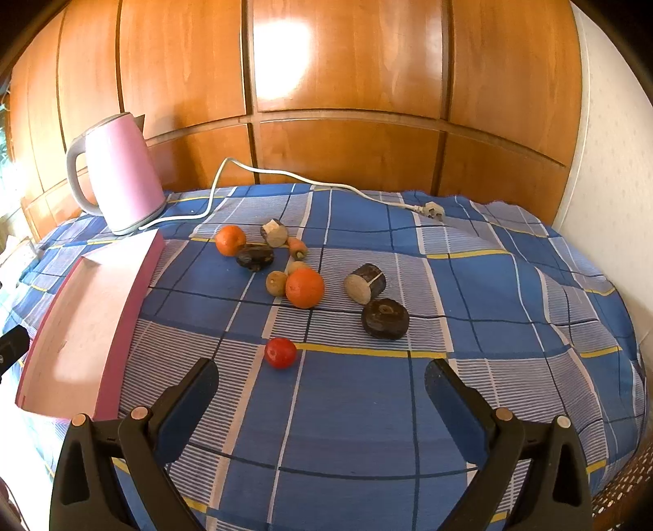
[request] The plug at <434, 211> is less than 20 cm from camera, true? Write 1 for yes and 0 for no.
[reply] 0
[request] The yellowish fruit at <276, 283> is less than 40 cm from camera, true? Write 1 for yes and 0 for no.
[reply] 1
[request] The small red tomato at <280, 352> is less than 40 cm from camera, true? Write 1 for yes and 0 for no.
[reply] 1
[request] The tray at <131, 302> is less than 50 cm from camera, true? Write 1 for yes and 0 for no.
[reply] 1
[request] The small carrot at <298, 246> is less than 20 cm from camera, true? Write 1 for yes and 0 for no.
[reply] 0
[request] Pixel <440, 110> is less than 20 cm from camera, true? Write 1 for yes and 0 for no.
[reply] 0
